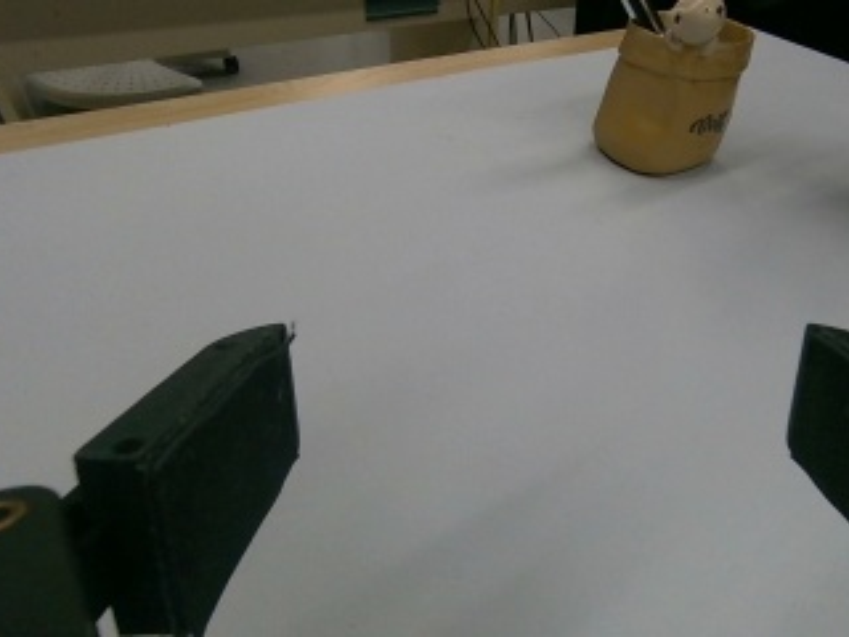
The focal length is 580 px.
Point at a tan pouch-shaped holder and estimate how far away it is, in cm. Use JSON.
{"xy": [664, 112], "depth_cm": 33.0}
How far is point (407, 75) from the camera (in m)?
0.502
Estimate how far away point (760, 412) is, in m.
0.220
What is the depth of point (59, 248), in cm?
26.5
